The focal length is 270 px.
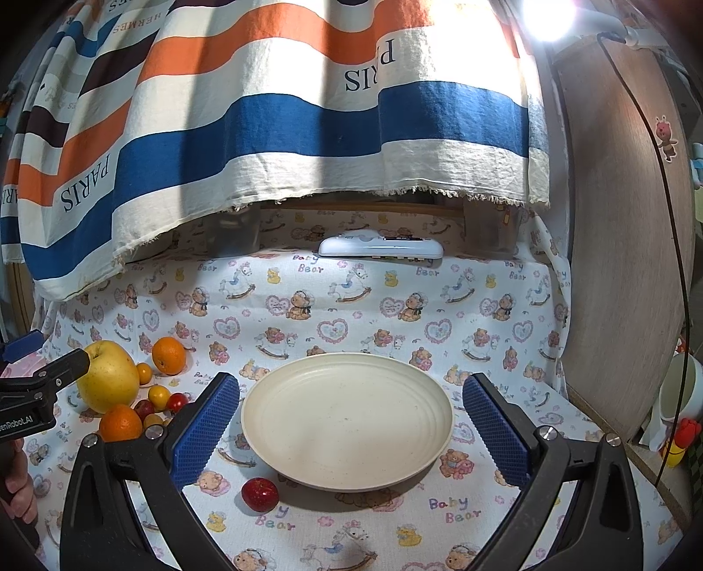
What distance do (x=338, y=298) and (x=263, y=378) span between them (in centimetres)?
12.2

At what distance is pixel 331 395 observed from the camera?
0.274m

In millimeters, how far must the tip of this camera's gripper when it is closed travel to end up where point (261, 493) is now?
117

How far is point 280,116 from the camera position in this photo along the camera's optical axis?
211 mm

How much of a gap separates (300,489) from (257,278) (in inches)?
8.88

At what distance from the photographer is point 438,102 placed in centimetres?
19.5

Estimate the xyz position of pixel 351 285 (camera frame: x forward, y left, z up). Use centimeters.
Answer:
(30.2, 0.0, 1.2)

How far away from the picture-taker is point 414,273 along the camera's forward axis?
0.301 meters

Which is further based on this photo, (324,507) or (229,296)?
(229,296)

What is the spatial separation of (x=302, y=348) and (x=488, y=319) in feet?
0.805

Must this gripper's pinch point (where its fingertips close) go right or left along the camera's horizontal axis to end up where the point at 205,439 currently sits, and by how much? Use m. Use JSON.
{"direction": "left", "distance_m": 0.051}

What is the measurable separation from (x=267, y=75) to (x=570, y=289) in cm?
44.0

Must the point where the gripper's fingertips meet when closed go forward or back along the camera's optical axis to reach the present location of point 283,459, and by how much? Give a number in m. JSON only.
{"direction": "forward", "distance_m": 0.055}

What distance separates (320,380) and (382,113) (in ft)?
0.991

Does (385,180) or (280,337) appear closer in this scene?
(385,180)

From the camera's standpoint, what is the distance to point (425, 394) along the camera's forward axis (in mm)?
268

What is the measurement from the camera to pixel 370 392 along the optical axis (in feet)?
0.920

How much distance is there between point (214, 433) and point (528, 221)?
0.441 meters

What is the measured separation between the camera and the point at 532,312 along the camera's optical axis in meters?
0.318

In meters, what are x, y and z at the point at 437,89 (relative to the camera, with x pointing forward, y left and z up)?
(0.191, -0.082, 0.197)

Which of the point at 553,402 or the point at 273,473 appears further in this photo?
the point at 553,402

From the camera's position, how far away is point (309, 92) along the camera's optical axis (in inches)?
9.21

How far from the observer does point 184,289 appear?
298 mm

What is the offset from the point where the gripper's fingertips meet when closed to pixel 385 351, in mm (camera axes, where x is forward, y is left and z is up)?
(203, -41, -32)

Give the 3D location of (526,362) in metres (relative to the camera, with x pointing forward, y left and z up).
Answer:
(0.327, -0.257, -0.096)

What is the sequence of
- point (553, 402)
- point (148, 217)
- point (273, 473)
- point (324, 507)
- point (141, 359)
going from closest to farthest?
point (324, 507)
point (273, 473)
point (148, 217)
point (553, 402)
point (141, 359)

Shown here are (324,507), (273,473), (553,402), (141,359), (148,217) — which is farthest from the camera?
(141,359)
